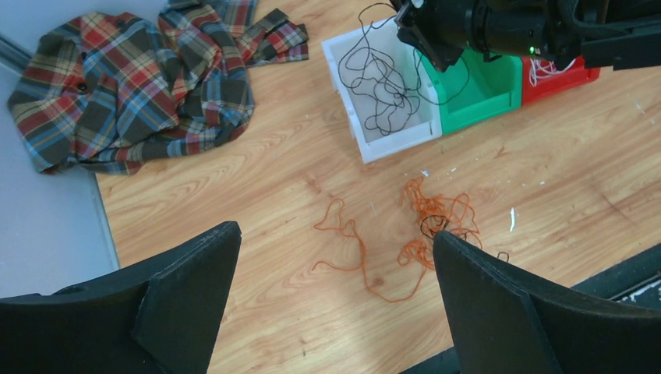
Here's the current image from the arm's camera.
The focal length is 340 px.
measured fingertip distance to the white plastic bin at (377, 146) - 341 millimetres.
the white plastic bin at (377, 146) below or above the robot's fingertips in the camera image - Above.
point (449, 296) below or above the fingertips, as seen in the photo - Below.
